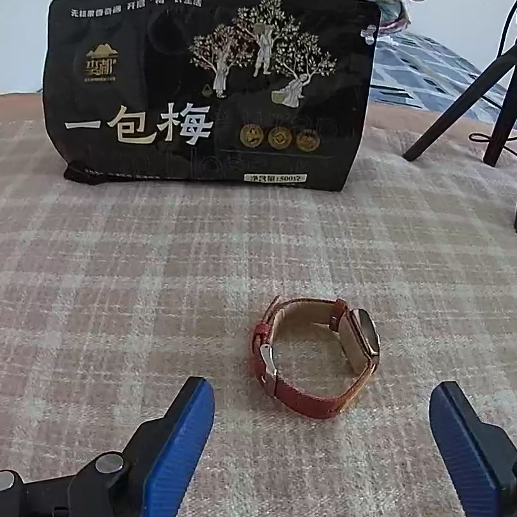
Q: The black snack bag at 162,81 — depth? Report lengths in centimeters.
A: 22.6 cm.
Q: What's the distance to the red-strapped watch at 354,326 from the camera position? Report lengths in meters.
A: 0.185 m.
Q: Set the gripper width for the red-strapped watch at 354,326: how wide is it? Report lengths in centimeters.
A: 5.7 cm.
